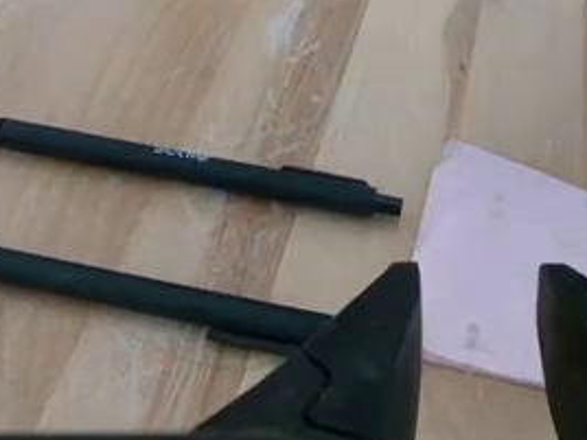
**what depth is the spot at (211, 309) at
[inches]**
8.2 in

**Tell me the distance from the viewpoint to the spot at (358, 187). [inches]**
9.0 in

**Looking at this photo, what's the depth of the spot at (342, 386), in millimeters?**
67 mm

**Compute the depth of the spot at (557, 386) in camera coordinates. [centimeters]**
9.0 cm

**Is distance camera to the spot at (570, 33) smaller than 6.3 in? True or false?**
false

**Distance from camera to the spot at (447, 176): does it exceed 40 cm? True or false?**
false

